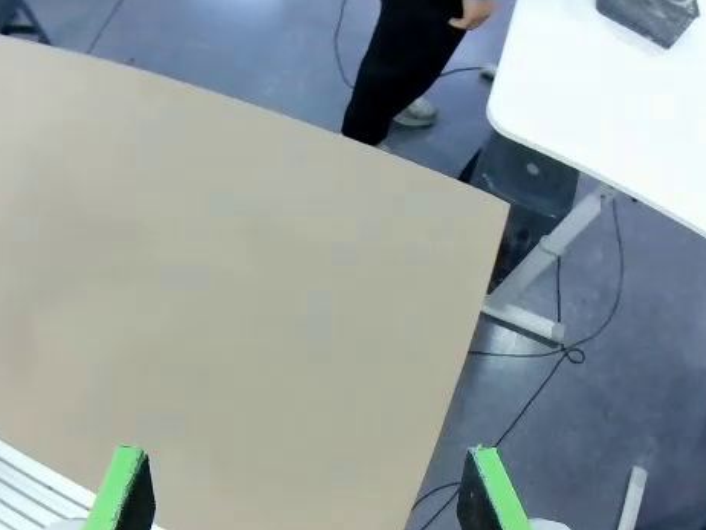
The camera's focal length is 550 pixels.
what is distance of pixel <498, 437> to the camera
Measure in mm. Tell me briefly.
Answer: Pixel <498, 437> is at a depth of 1554 mm.
At what distance from the camera does pixel <220, 66> appear? Measure in mm. Tell me briefly.
Answer: Seen from the camera, pixel <220, 66> lies at a depth of 1977 mm.
Which one is farther, camera-wise: pixel <2, 69> or pixel <231, 405>? Tell me briefly.
Answer: Given pixel <2, 69> and pixel <231, 405>, the farther one from the lens is pixel <2, 69>.
Camera distance of pixel <367, 231>? Measure in mm. Tell me briefly.
Answer: Pixel <367, 231> lies at roughly 759 mm from the camera.
